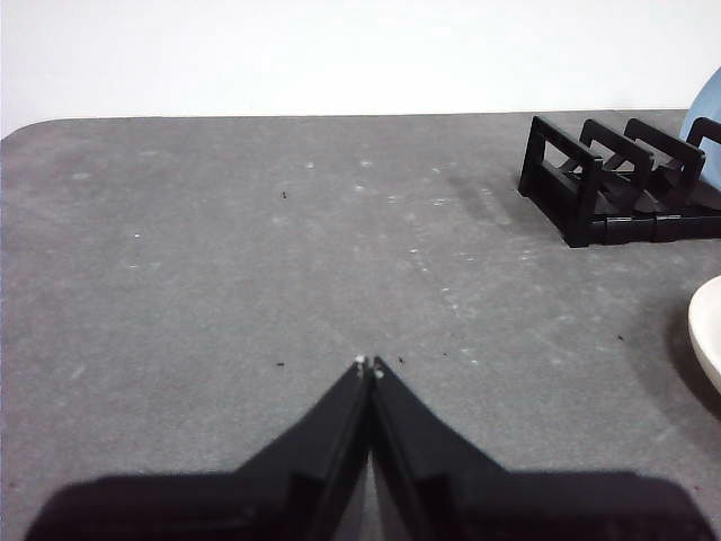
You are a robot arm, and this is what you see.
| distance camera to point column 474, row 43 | 741mm. |
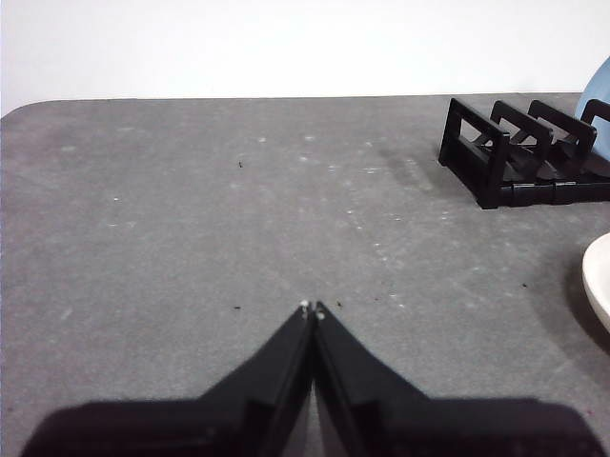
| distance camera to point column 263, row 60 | 731mm. |
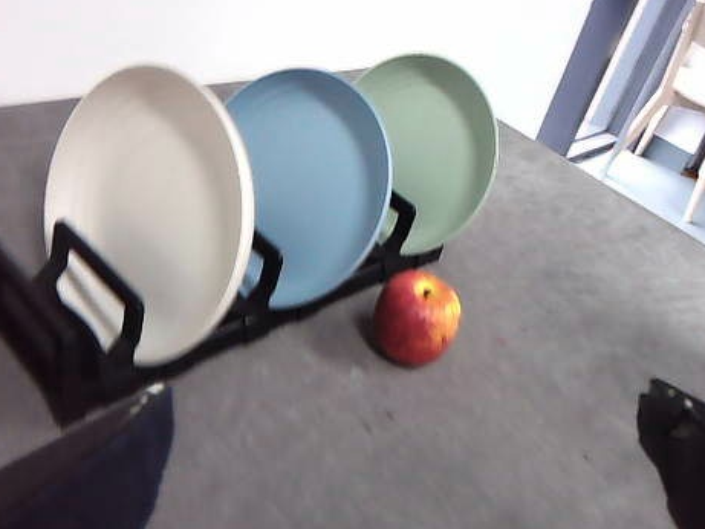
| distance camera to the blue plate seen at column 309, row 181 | 593mm. |
